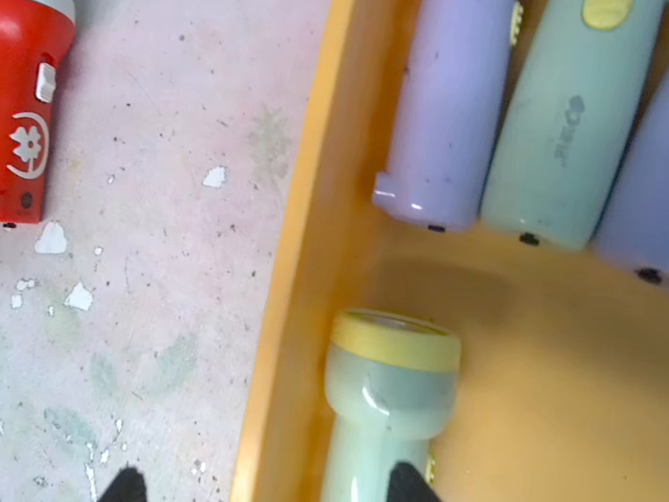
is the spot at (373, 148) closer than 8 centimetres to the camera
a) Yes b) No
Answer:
b) No
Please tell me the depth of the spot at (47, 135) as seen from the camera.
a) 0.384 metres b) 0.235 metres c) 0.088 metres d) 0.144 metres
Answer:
b) 0.235 metres
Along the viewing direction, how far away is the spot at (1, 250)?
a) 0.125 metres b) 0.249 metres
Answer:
b) 0.249 metres
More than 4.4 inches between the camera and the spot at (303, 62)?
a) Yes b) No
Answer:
a) Yes
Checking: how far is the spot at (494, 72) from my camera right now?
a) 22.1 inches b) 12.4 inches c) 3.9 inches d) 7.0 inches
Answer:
d) 7.0 inches
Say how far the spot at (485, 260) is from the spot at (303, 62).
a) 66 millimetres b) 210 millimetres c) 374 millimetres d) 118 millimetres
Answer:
d) 118 millimetres
